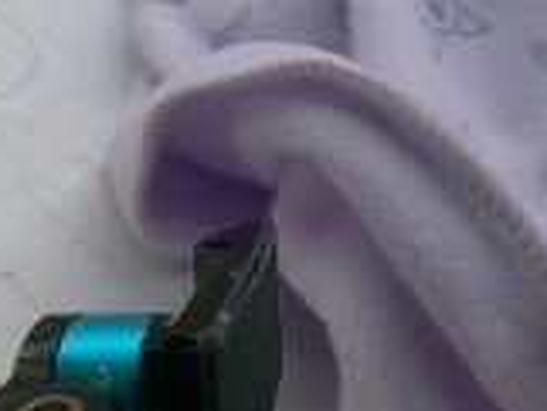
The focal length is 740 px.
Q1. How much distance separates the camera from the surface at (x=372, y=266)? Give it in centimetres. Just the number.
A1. 11.4

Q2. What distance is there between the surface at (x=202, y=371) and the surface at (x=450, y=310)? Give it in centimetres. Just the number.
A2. 4.0

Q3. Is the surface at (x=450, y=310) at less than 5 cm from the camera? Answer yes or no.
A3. No.

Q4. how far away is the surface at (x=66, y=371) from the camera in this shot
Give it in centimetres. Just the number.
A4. 8.0

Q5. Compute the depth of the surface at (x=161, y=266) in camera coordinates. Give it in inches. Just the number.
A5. 7.2

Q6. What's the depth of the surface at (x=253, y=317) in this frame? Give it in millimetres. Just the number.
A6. 87

